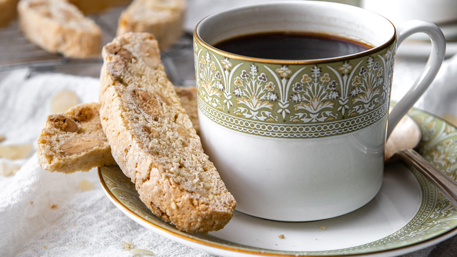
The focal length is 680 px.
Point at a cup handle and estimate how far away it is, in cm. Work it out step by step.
Position in the image: (427, 70)
Edge pixels: (387, 137), (432, 23)
Size in pixels = √((432 - 387)² + (137 - 23)²) = 123 px
Actual size ≈ 4.8 cm
Depth = focal length · actual size / size in pixels = 680 · 4.8 / 123 = 26.5 cm
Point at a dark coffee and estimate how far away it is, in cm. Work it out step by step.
Position in the image: (291, 46)
Edge pixels: (214, 46), (371, 47)
Size in pixels = √((371 - 214)² + (47 - 46)²) = 157 px
Actual size ≈ 6.5 cm
Depth = focal length · actual size / size in pixels = 680 · 6.5 / 157 = 28.2 cm
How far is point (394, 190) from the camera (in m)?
0.274
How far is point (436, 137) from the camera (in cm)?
29.8
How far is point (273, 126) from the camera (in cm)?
23.7
